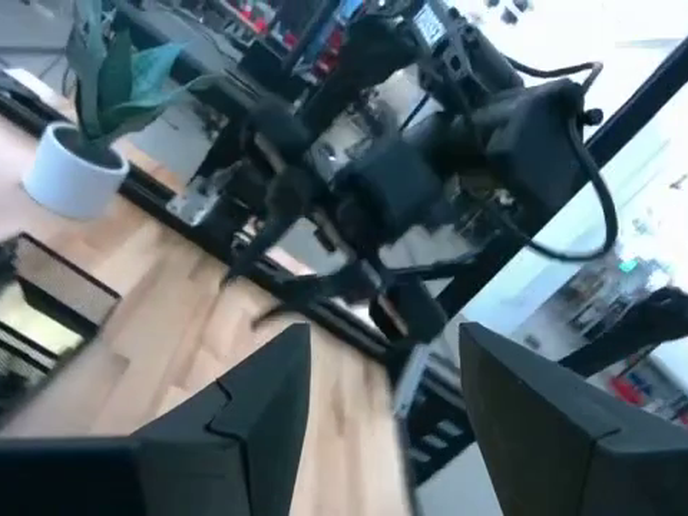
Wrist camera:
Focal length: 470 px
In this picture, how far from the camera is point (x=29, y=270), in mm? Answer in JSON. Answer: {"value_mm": 455}
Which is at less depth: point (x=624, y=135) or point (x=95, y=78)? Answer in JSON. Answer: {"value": "point (x=95, y=78)"}
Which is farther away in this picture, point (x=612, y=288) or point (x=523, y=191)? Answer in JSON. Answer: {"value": "point (x=612, y=288)"}
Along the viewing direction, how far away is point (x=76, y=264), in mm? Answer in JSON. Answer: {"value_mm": 504}
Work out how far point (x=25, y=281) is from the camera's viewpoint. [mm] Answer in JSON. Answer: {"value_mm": 441}
